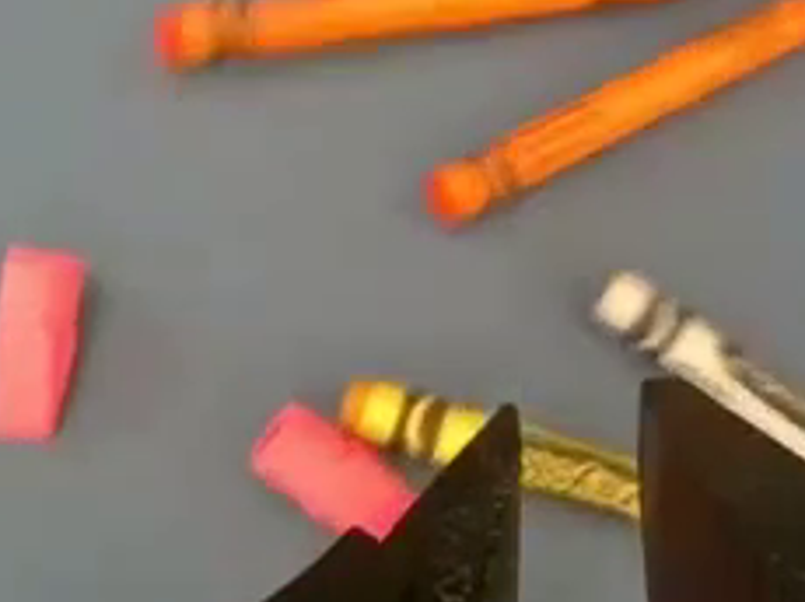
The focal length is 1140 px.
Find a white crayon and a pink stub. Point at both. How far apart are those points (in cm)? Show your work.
White crayon: pixel (638, 316), depth ~ 16.6 cm
Pink stub: pixel (40, 274), depth ~ 15.8 cm
Gap in the image plane ~ 8.5 cm
Depth gap = 16.6 - 15.8 = 0.8 cm
Straight-line distance = sqrt(gap in the image plane**2 + depth gap**2) = sqrt(8.5**2 + 0.8**2) = 8.5 cm
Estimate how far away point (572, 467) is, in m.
0.160
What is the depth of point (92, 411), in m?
0.162
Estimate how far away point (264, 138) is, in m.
0.175
